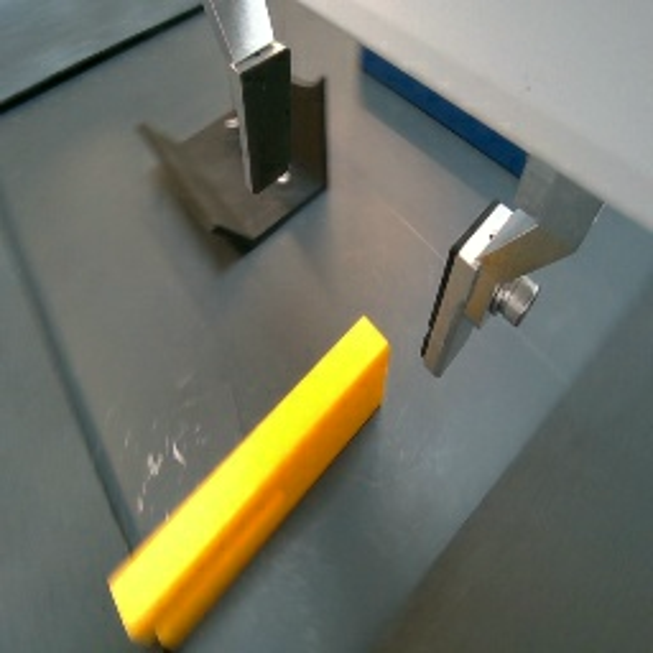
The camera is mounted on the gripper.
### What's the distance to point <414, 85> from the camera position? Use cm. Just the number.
36.8

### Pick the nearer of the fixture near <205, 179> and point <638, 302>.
point <638, 302>

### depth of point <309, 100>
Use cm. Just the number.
29.1

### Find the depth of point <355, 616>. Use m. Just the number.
0.202

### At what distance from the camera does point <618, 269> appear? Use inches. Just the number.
11.3

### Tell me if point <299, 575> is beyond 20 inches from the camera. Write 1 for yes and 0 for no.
0

